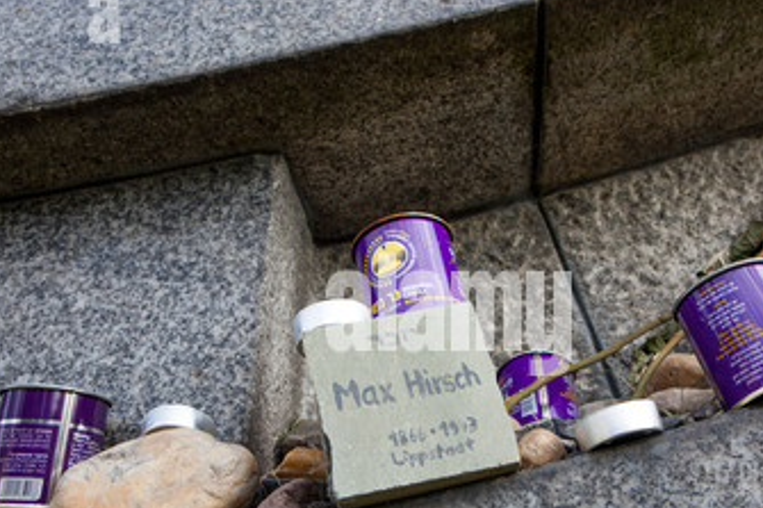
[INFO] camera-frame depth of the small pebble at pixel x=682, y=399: 55.5 cm
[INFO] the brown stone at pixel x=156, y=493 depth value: 47.5 cm
